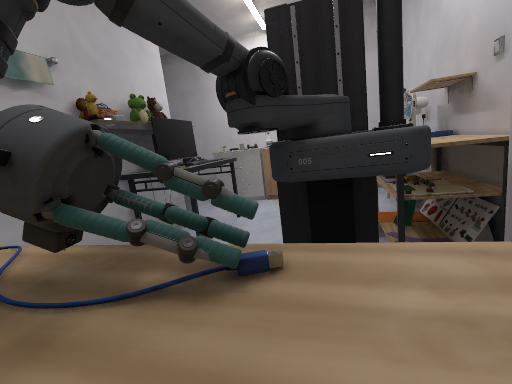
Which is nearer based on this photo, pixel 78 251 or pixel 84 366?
pixel 84 366

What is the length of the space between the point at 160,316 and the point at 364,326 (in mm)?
131

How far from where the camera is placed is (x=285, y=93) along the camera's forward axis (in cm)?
46.8

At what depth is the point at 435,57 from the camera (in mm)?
2309

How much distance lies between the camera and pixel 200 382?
12.5cm

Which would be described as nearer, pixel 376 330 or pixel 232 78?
pixel 376 330

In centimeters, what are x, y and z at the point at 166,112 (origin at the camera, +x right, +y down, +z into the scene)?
(-106.4, -94.5, 311.2)

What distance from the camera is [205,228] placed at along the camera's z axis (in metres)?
0.246

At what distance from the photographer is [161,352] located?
5.77 inches

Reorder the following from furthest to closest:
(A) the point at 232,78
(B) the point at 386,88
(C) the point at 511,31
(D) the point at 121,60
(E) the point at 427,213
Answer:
(D) the point at 121,60 > (E) the point at 427,213 > (C) the point at 511,31 > (B) the point at 386,88 > (A) the point at 232,78

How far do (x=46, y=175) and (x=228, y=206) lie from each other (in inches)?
5.28

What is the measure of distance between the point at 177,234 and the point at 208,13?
3977 mm

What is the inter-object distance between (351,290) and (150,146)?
115.27 inches

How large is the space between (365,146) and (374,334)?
37.8 centimetres

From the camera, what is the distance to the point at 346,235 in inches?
27.75

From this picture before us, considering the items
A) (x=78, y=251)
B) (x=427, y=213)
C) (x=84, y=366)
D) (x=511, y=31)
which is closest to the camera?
(x=84, y=366)

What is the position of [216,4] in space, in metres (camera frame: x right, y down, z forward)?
(-0.481, -2.285, 3.188)

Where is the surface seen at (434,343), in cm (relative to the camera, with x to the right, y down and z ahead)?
(8.9, 7.6, 13.0)

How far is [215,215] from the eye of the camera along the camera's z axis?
355.2cm

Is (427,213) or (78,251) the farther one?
(427,213)

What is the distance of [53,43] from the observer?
1870mm

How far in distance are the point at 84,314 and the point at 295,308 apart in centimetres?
15.5

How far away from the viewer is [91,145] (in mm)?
217
